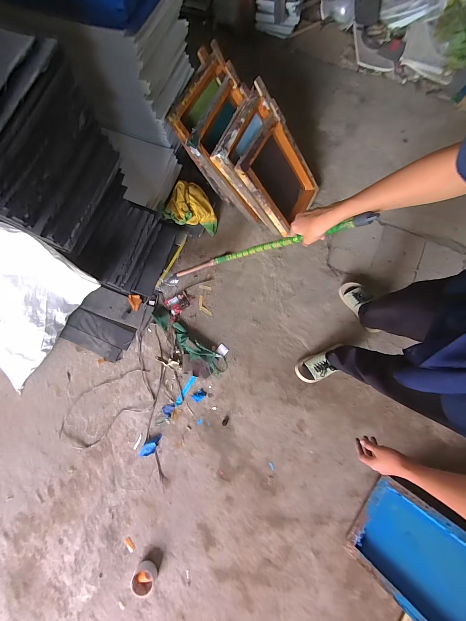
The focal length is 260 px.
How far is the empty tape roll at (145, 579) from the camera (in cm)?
95.8
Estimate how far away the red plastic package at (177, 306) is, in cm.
117.6
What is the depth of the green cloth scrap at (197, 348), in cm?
113.6
